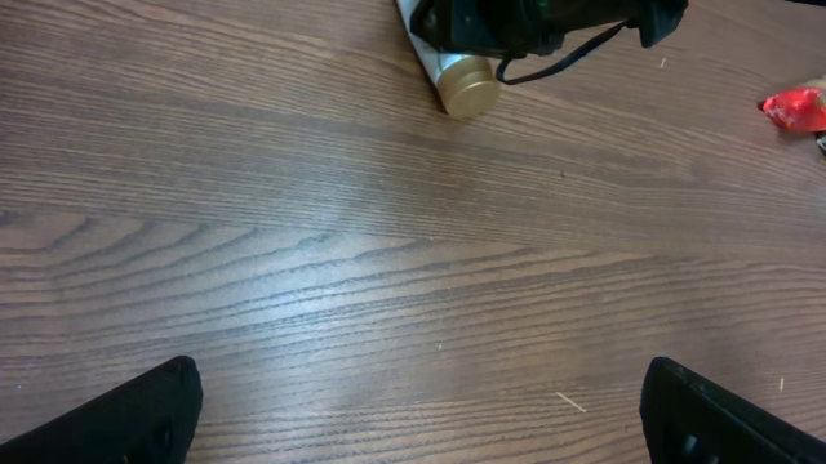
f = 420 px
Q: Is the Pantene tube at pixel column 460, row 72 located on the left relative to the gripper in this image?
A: no
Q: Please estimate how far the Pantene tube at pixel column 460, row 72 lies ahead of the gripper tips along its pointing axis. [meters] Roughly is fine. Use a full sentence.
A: For the fingertips to be even with the Pantene tube at pixel column 460, row 72, the arm must advance 0.27 m.
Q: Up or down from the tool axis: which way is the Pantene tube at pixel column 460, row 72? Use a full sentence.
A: To aim directly at the Pantene tube at pixel column 460, row 72, the end effector must shift, in its own frame, up.
